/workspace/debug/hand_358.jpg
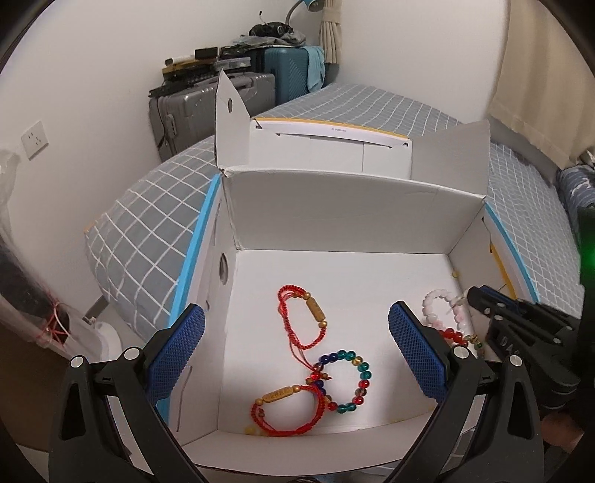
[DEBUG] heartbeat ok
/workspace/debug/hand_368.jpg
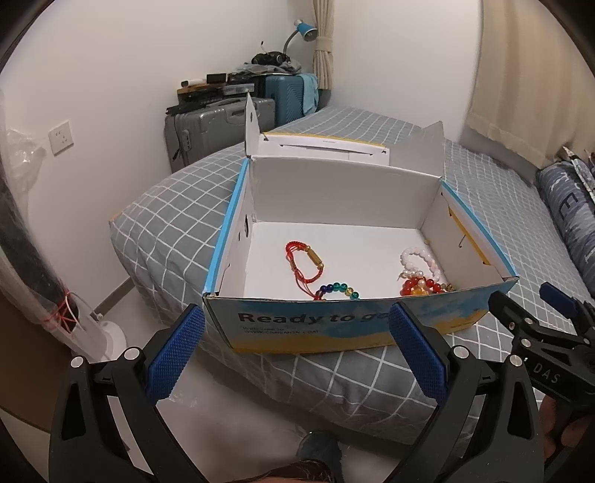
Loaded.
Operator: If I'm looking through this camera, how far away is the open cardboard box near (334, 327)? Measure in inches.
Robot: 7.2
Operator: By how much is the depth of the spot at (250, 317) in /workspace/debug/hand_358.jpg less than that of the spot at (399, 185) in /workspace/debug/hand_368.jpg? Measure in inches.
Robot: 4.3
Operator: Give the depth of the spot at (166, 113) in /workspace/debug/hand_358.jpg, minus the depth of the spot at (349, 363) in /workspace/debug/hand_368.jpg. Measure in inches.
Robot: 12.1
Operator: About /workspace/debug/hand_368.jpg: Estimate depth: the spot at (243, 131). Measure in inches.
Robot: 32.2
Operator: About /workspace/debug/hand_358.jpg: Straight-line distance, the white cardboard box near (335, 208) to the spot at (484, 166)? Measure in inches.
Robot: 9.2
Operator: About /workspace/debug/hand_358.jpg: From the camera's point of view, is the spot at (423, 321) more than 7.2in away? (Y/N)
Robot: Y.
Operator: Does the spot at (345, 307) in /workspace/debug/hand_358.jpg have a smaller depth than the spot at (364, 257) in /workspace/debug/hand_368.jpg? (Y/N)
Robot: Y.
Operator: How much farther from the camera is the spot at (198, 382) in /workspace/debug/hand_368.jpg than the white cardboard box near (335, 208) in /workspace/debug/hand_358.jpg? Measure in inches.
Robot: 16.0
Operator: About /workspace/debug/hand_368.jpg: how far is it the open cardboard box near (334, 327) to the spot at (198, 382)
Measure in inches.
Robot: 29.0
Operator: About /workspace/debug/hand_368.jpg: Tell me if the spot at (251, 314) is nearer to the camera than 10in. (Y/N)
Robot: Y.
